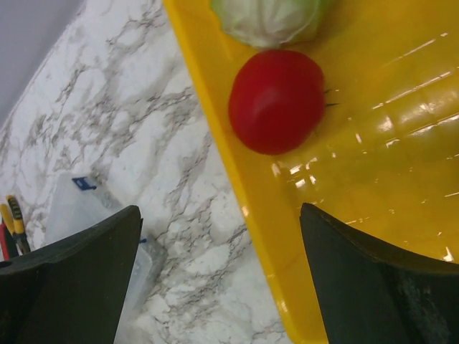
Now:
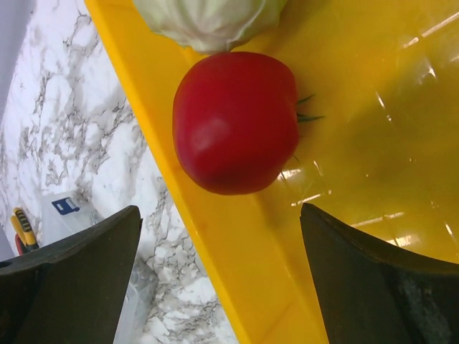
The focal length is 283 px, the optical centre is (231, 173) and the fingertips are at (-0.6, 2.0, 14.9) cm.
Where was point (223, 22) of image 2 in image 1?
[284, 27]
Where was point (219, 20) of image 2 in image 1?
[282, 25]
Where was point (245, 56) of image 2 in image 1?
[293, 52]
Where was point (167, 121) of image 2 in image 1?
[220, 98]
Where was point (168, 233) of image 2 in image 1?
[185, 209]
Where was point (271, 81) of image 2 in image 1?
[310, 70]
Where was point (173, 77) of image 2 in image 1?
[223, 69]
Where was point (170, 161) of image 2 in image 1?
[223, 125]
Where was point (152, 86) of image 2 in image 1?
[210, 72]
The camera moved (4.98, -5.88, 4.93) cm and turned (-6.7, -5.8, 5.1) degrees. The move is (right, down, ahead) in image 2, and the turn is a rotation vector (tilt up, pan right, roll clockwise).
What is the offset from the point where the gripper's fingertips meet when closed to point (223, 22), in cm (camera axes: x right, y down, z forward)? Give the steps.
In image 1: (284, 27)
Lens distortion: small
Without the rotation = (284, 27) rotated by (6.7, 5.8, -5.1) degrees = (303, -28)
Shift in x = 303 - 223 = 80 px
Pixels from centre = 303 - 231 = 72 px
Depth = (focal length × move right - pixels from centre × move ahead) / shift = (283 × 4.98 - 72 × 4.93) / 80 = (1409.34 - 354.96) / 80 = 1054.38 / 80 = 13.2 cm
Right of the camera = (x - centre x) × depth / focal length = (223 - 231) × 13.2 / 283 = -0.4 cm
Down from the camera = (y - centre y) × depth / focal length = (22 - 173) × 13.2 / 283 = -7.0 cm
From the fingertips = (right, down, depth) - fingertips = (-0.4, -7.0, 13.2) - (-0.6, 2.0, 14.9) = (0.2, -9.0, -1.7) cm
Between the fingers? no
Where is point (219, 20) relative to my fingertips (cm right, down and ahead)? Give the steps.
In image 1: (282, 25)
Lens distortion: small
Without the rotation = (282, 25) rotated by (6.7, 5.8, -5.1) degrees = (301, -30)
Shift in x = 301 - 219 = 82 px
Pixels from centre = 301 - 231 = 70 px
Depth = (focal length × move right - pixels from centre × move ahead) / shift = (283 × 4.98 - 70 × 4.93) / 82 = (1409.34 - 345.1) / 82 = 1064.24 / 82 = 13.0 cm
Right of the camera = (x - centre x) × depth / focal length = (219 - 231) × 13.0 / 283 = -0.6 cm
Down from the camera = (y - centre y) × depth / focal length = (20 - 173) × 13.0 / 283 = -7.0 cm
From the fingertips = (right, down, depth) - fingertips = (-0.6, -7.0, 13.0) - (-0.6, 2.0, 14.9) = (0.0, -9.0, -1.9) cm
Between the fingers? no
